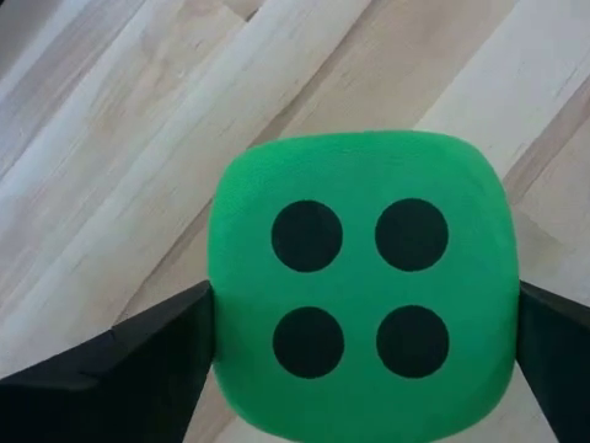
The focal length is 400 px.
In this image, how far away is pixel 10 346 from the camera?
19.3 centimetres

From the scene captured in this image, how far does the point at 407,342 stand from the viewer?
91 millimetres

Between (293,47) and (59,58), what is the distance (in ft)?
0.35

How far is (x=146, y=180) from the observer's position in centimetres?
18.5

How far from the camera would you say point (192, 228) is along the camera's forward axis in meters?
0.18

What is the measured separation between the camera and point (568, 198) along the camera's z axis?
162 mm

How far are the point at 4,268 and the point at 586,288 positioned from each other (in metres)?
0.26

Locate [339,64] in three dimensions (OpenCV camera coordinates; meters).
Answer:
(0.020, -0.069, 0.175)

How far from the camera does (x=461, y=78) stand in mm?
168

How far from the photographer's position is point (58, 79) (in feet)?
0.63

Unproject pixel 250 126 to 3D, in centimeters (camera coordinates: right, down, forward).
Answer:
(-2.0, -4.2, 18.0)

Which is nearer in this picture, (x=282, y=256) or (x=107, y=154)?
(x=282, y=256)

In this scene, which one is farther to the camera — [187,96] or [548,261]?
[187,96]

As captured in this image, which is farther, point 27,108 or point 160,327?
point 27,108

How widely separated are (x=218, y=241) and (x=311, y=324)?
30mm

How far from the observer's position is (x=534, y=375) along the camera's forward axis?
8.7cm

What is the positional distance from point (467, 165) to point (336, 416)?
6.7 centimetres

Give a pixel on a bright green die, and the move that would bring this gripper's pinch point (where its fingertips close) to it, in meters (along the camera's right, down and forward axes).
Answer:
[360, 283], offset (-0.004, -0.005, -0.016)
